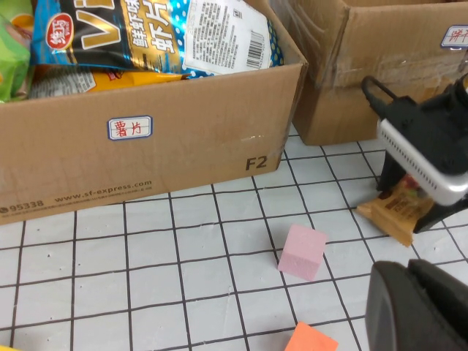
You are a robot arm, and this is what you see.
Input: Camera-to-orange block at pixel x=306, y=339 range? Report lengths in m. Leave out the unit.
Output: 0.343
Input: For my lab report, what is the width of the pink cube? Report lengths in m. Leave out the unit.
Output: 0.035
